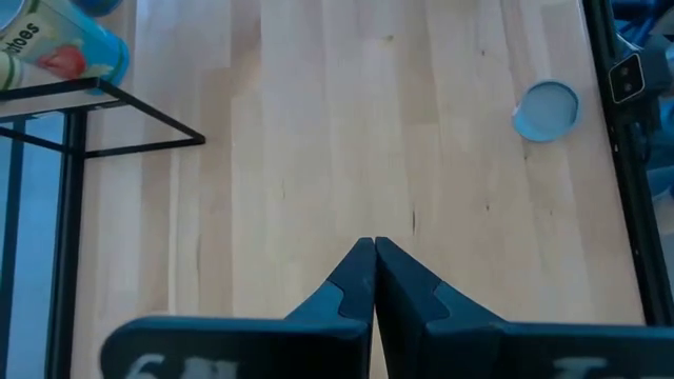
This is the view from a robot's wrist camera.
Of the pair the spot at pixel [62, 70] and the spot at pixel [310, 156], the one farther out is the spot at pixel [310, 156].
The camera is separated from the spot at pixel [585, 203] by 0.388 metres.
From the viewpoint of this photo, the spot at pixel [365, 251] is 0.093 metres away.
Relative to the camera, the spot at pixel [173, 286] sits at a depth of 0.459 metres.
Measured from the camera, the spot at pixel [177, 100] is 0.503 metres away.
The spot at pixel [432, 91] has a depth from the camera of 0.438 metres.
